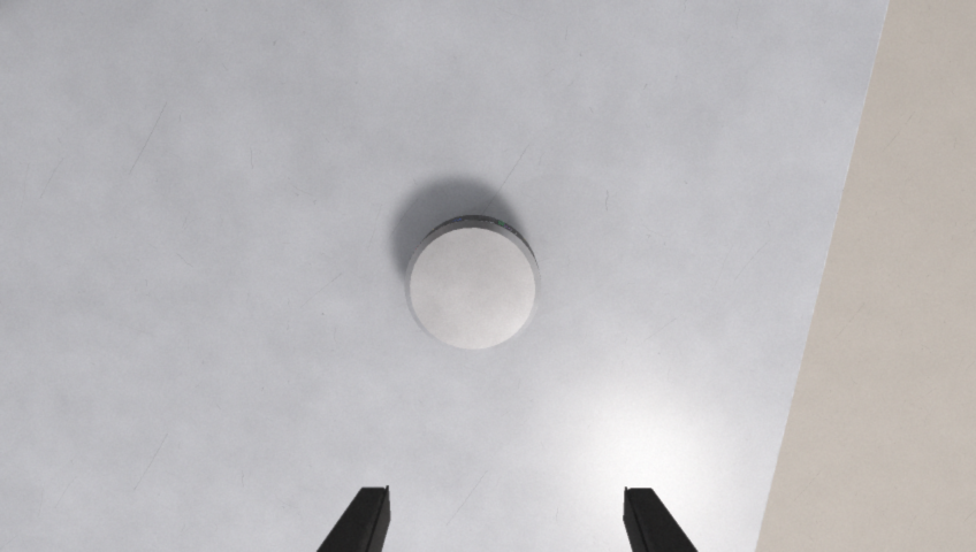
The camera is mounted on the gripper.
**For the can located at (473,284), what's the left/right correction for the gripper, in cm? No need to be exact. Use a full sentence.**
The lateral move that lines the hand up with the can located at (473,284) is 2 cm left.

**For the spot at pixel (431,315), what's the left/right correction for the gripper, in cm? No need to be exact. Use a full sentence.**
The lateral move that lines the hand up with the spot at pixel (431,315) is 5 cm left.

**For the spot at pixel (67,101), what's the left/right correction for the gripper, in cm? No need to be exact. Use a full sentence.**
The lateral move that lines the hand up with the spot at pixel (67,101) is 28 cm left.

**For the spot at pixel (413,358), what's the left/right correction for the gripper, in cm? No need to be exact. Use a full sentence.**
The lateral move that lines the hand up with the spot at pixel (413,358) is 6 cm left.

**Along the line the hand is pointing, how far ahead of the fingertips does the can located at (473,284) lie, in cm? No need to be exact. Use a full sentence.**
The forward distance from the fingertips along the tool axis to the can located at (473,284) is 21 cm.

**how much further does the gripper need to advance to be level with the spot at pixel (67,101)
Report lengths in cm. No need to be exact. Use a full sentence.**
Measured along the approach axis, the fingertips are short of the spot at pixel (67,101) by 25 cm.

